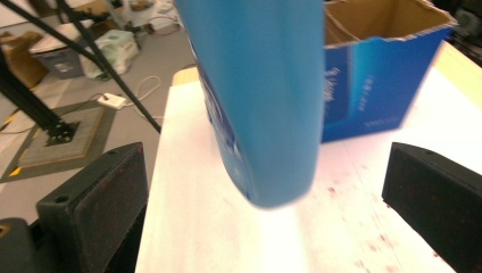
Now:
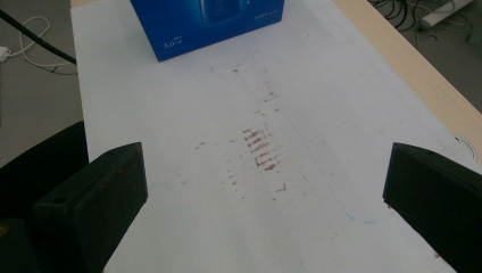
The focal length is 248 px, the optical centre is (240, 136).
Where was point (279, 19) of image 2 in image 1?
[395, 127]
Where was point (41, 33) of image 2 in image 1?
[152, 90]
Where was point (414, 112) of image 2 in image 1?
out of view
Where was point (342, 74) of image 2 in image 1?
out of view
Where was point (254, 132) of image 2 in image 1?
out of view
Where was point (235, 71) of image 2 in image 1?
[331, 189]
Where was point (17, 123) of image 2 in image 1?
hidden
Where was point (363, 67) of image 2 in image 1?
out of view
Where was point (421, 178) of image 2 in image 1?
on the gripper
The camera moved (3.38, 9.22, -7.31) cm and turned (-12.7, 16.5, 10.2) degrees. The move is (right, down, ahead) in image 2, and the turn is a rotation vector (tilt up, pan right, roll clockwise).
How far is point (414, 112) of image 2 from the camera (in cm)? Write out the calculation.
In image 1: out of view, so can't triangulate
Depth by eye ≈ 37.9 cm
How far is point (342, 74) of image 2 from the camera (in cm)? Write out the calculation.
In image 1: out of view, so can't triangulate
Depth by eye ≈ 41.5 cm
